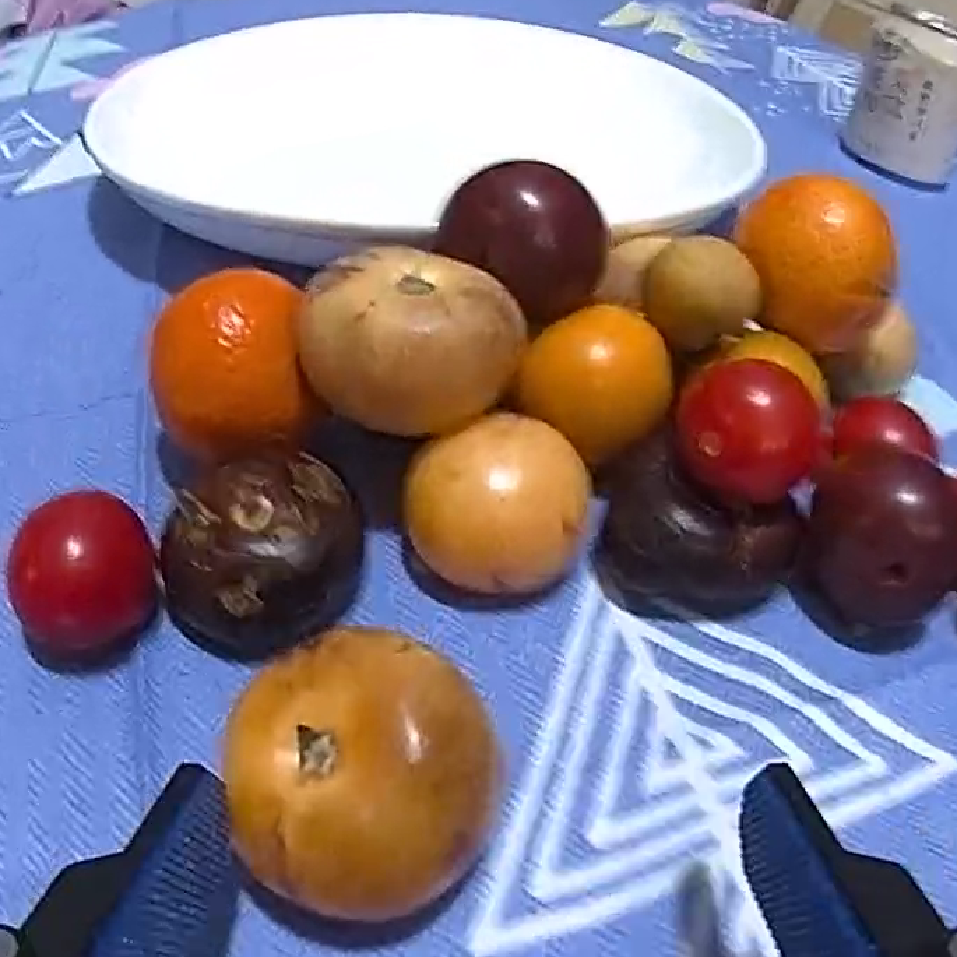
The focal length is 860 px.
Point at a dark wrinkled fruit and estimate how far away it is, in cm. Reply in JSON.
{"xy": [268, 539], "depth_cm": 15.9}
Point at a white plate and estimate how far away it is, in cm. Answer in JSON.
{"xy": [299, 141], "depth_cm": 31.3}
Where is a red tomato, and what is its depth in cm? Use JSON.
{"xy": [81, 558], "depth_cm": 14.9}
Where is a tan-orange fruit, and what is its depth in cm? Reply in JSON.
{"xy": [819, 236], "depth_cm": 18.7}
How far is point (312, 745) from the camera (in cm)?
12.0
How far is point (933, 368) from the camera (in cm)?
26.0
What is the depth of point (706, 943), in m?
0.134
